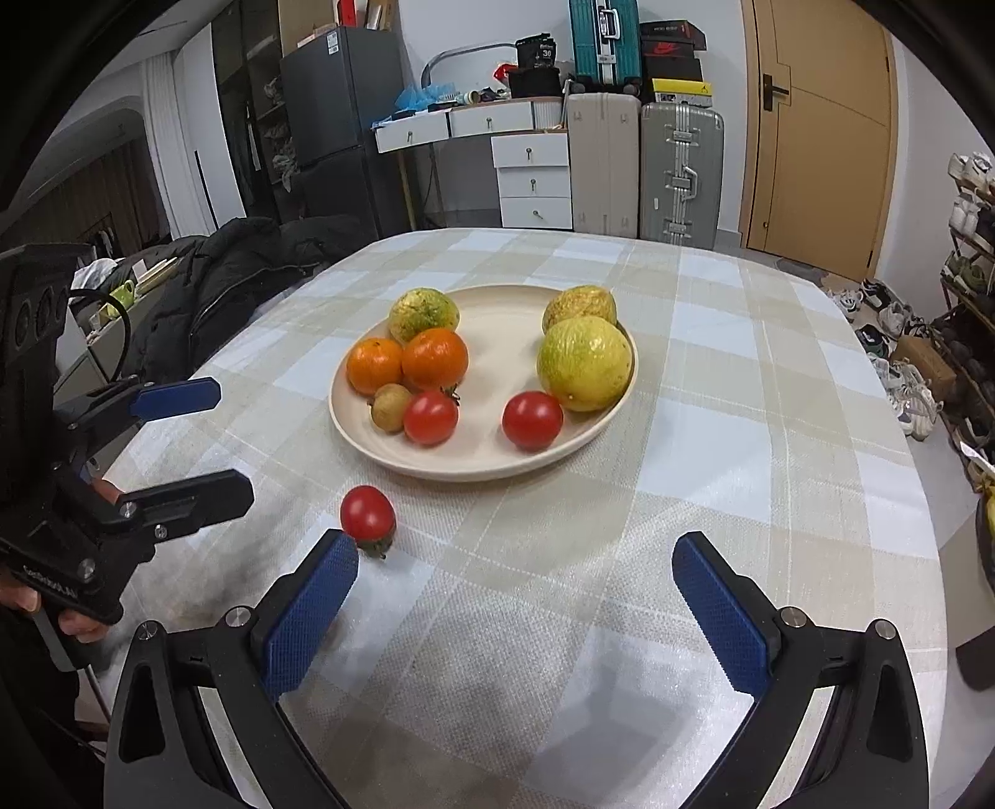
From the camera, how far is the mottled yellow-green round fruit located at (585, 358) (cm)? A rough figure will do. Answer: ~19 cm.
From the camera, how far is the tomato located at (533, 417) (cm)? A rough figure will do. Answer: ~19 cm.
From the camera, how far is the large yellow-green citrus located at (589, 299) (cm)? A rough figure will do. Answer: ~23 cm.
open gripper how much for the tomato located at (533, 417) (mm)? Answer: ~30 mm.
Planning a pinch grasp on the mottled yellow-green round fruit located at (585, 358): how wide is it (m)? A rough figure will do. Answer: ~0.05 m.
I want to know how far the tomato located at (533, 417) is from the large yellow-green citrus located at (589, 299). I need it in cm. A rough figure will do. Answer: ~9 cm.
